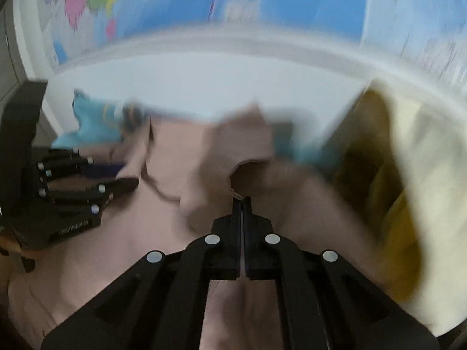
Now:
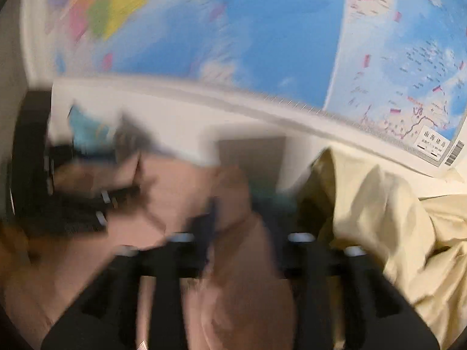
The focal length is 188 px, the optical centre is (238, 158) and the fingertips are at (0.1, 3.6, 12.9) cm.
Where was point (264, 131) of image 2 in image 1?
[296, 73]
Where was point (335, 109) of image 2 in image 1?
[373, 40]
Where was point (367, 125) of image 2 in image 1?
[408, 56]
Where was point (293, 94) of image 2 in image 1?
[326, 25]
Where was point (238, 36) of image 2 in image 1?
out of view
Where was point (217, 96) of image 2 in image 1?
[242, 37]
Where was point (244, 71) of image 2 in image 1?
[271, 4]
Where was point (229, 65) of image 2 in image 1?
out of view
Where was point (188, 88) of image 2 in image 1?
[207, 33]
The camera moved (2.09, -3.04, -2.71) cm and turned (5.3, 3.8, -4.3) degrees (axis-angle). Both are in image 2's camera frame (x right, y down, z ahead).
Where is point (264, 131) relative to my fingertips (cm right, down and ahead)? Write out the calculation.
Match in image 1: (296, 73)
Lens distortion: too large to triangulate
Depth by eye ≈ 17.2 cm
Right of the camera = (x - centre x) * depth / focal length = (264 - 238) * 17.2 / 188 = 2.4 cm
Down from the camera = (y - centre y) * depth / focal length = (131 - 158) * 17.2 / 188 = -2.5 cm
From the fingertips = (right, down, depth) - fingertips = (2.4, -2.5, 17.2) - (0.1, 3.6, 12.9) = (2.3, -6.1, 4.3) cm
Between the fingers? no
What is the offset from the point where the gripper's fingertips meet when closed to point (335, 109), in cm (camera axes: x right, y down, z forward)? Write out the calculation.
Match in image 1: (373, 40)
Lens distortion: too large to triangulate
Depth by eye ≈ 13.0 cm
Right of the camera ≈ 7.6 cm
Down from the camera ≈ -3.9 cm
From the fingertips = (right, down, depth) - fingertips = (7.6, -3.9, 13.0) - (0.1, 3.6, 12.9) = (7.5, -7.5, 0.1) cm
Between the fingers? no
